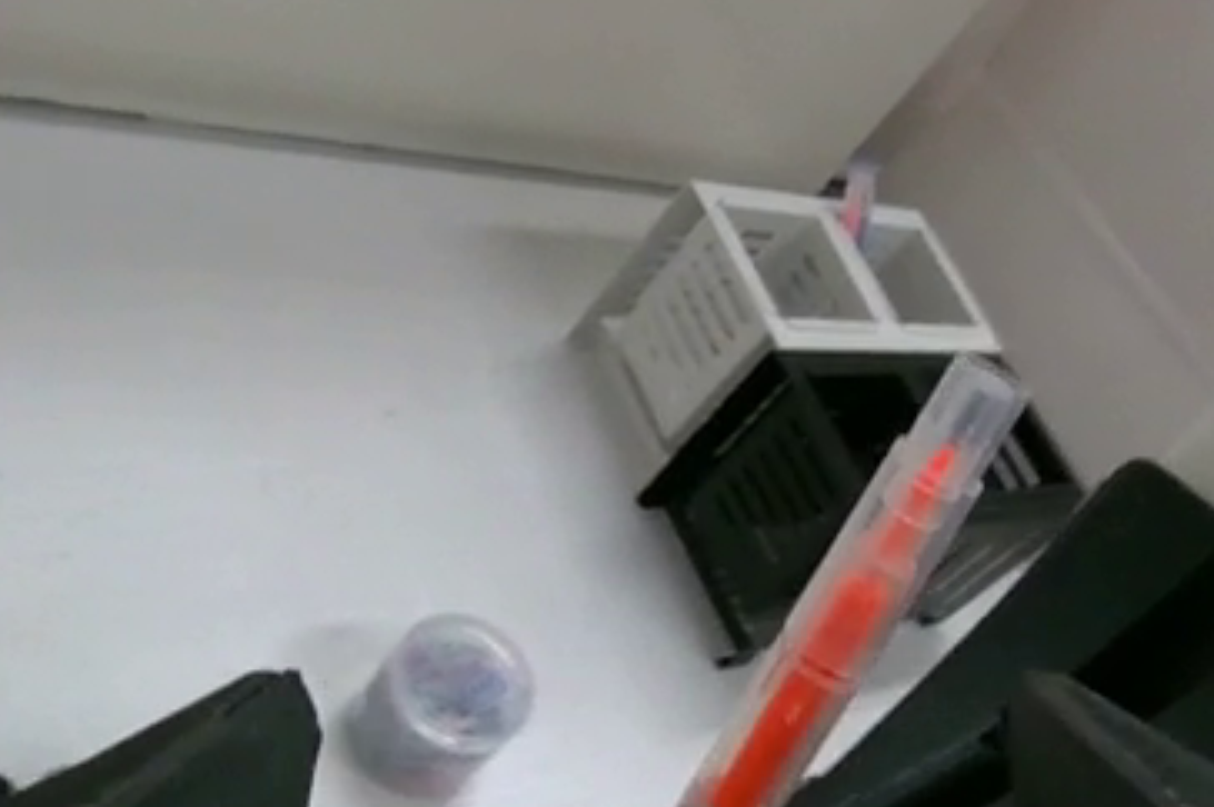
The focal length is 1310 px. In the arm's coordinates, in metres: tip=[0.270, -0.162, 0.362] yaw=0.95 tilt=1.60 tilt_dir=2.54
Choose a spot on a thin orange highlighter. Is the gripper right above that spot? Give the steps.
Thin orange highlighter: pixel (925, 485)
Where the gripper would land: (658, 698)
Error right in the picture ≈ 0.005 m
Error up in the picture ≈ 0.002 m
Picture right, in the arm's axes = (cos(yaw), sin(yaw)) = (cos(0.95), sin(0.95)) = (0.582, 0.813)
Picture up, in the arm's axes = (-sin(yaw), cos(yaw)) = (-0.813, 0.582)
Move = error right × picture right + error up × picture up = 0.005 × (0.582, 0.813) + 0.002 × (-0.813, 0.582) = (0.001, 0.005) m
Goal = tip + move = (0.270, -0.162) + (0.001, 0.005) = (0.271, -0.157) m
Length of the move = √(0.001² + 0.005²) = 0.005 m
Lined up (within 0.02 m)? 0.005 < 0.02, so yes
